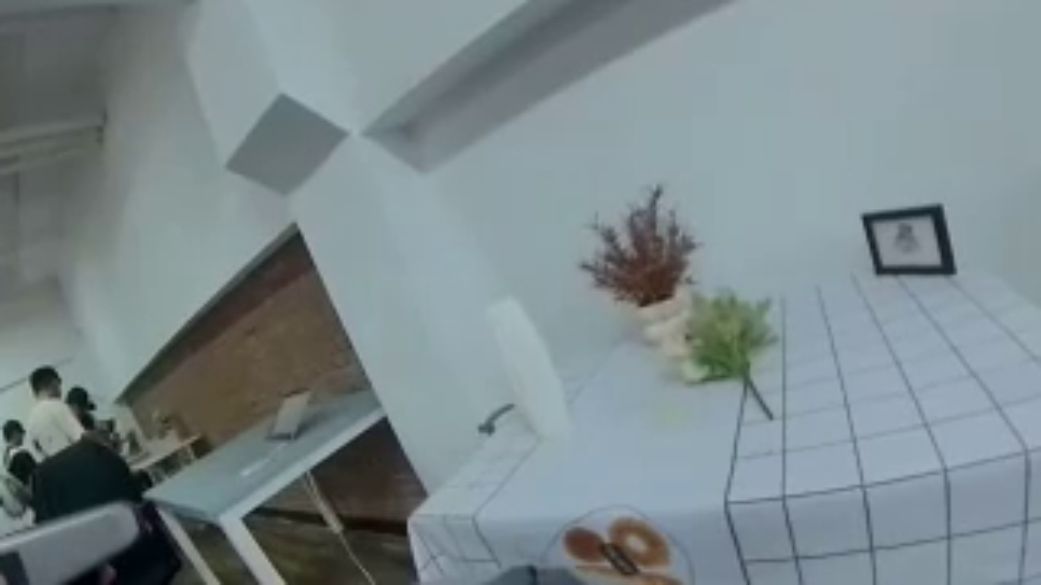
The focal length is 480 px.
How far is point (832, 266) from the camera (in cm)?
91.4
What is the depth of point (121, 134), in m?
2.167
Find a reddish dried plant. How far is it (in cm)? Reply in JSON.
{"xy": [641, 253], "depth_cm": 86.2}
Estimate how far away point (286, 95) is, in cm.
105.0
